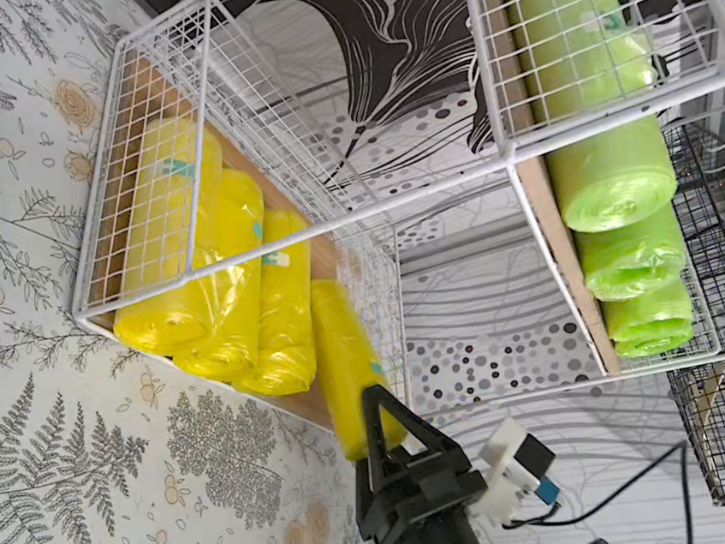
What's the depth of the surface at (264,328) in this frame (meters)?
0.395

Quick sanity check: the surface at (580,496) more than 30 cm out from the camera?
Yes.

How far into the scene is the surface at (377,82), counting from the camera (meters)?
0.593

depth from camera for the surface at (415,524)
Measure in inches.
14.4

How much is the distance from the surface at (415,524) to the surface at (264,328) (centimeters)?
15.6

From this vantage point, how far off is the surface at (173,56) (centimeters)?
46.1

